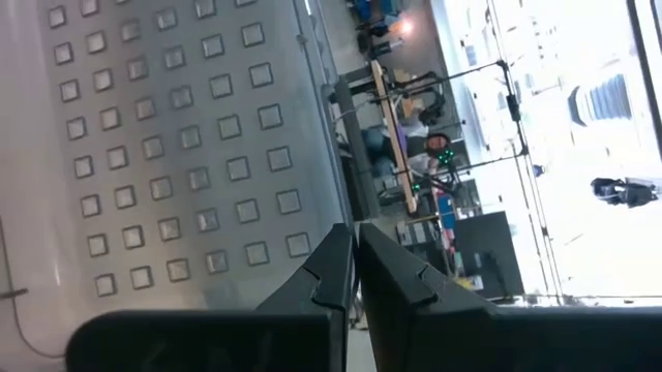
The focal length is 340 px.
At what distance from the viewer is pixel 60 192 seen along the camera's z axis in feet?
0.48

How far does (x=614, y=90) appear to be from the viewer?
2.77 meters

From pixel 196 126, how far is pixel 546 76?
409.8cm

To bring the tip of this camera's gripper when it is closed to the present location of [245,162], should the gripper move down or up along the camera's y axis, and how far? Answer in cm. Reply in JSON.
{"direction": "up", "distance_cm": 2.8}

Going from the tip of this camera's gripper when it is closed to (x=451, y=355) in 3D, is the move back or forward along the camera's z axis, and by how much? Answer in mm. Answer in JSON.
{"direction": "back", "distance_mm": 62}

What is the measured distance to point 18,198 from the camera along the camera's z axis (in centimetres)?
14.6

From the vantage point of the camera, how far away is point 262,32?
14.1 centimetres

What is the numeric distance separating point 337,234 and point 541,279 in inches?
163.93

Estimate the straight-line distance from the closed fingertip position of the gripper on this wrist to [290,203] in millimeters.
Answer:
41

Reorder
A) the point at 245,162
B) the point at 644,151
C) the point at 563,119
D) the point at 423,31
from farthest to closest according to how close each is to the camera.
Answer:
1. the point at 423,31
2. the point at 563,119
3. the point at 644,151
4. the point at 245,162

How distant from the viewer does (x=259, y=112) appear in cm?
14.1

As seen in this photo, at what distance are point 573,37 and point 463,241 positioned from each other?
2.09 metres

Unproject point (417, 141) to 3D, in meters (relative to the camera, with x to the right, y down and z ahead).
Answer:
(0.884, -0.439, 3.398)

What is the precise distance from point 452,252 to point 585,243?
153.0cm

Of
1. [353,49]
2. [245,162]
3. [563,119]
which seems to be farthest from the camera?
[353,49]

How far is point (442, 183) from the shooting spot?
11.067 ft

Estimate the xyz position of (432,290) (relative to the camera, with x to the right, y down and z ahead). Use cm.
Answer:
(2.0, 2.1, 6.5)

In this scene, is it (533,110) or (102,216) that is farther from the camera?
(533,110)

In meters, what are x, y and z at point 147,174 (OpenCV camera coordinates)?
(-0.078, -0.004, 0.143)

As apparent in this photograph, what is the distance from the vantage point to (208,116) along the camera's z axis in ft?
0.47

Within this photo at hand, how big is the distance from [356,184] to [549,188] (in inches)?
89.07

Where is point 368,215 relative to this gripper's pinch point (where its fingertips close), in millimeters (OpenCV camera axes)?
(292, 223, 2513)

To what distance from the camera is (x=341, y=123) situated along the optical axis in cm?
295.9

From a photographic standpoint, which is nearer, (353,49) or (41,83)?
(41,83)

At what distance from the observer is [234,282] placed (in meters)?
0.14

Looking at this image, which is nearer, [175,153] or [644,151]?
[175,153]

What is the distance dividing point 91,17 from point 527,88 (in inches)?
163.94
